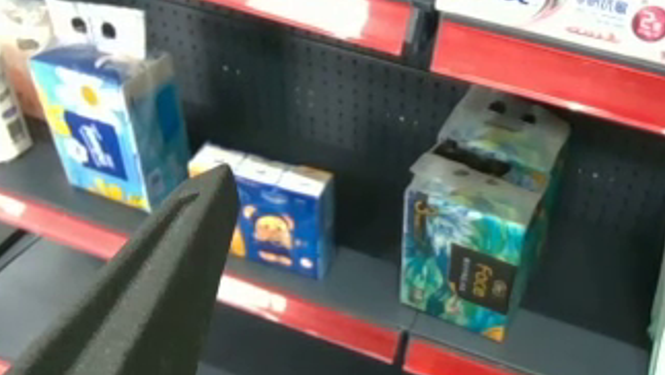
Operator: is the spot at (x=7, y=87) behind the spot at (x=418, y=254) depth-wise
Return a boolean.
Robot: true
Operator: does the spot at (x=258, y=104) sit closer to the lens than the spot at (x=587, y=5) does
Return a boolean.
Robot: false
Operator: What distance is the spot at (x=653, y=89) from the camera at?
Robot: Depth: 46.5 cm.
